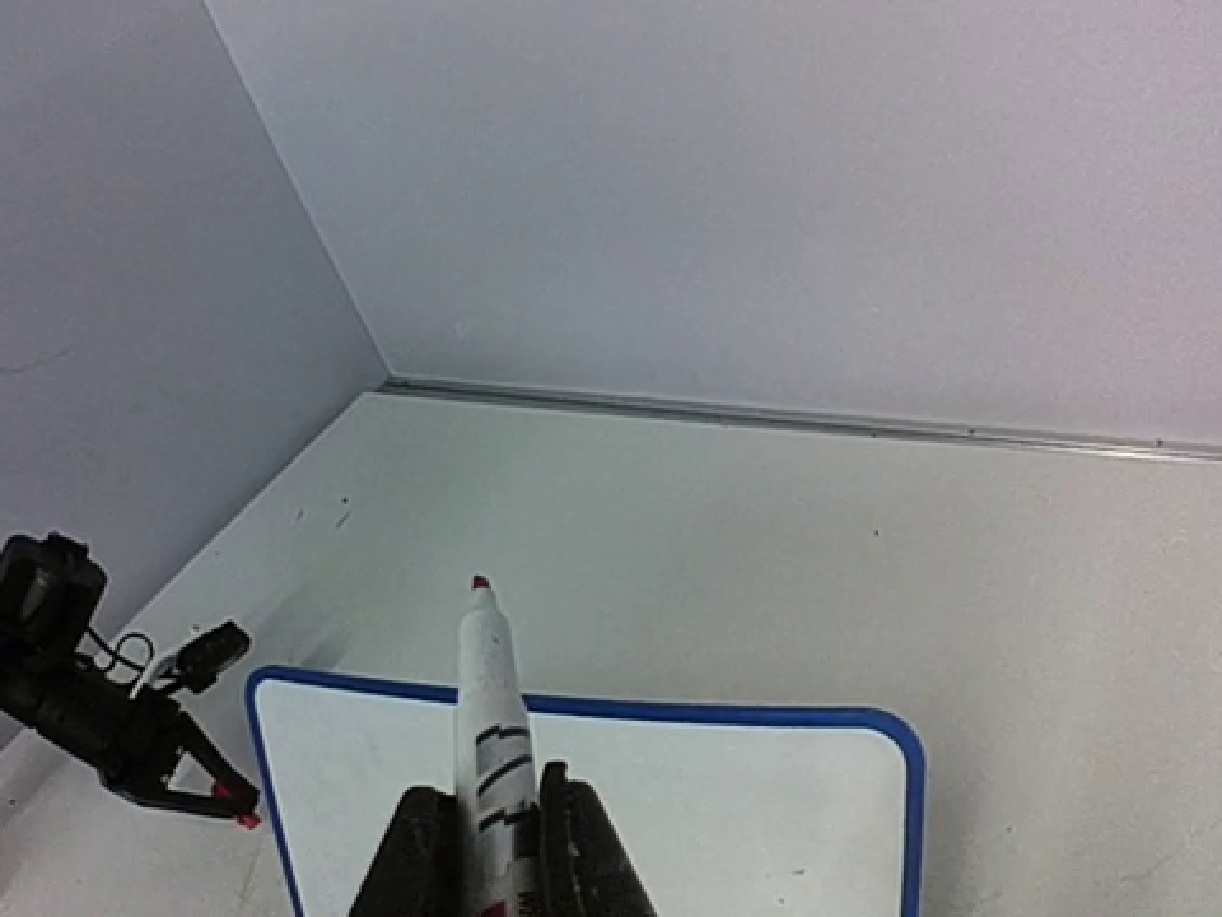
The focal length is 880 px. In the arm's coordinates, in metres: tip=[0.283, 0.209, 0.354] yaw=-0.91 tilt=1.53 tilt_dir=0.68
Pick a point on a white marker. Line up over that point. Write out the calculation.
White marker: pixel (492, 711)
Going straight down, the gripper lands at: (513, 820)
Offset right in the picture ≈ 0.000 m
Offset up in the picture ≈ 0.014 m
Picture right, in the arm's axes = (cos(yaw), sin(yaw)) = (cos(-0.91), sin(-0.91)) = (0.614, -0.790)
Picture up, in the arm's axes = (-sin(yaw), cos(yaw)) = (0.790, 0.614)
Move = offset right × picture right + offset up × picture up = 0.000 × (0.614, -0.790) + 0.014 × (0.790, 0.614) = (0.011, 0.009) m
New position = tip + move = (0.283, 0.209) + (0.011, 0.009) = (0.294, 0.218) m
Distance to move = √(0.011² + 0.009²) = 0.014 m
Lined up to begin with (within 0.02 m)? 0.014 < 0.02, so yes
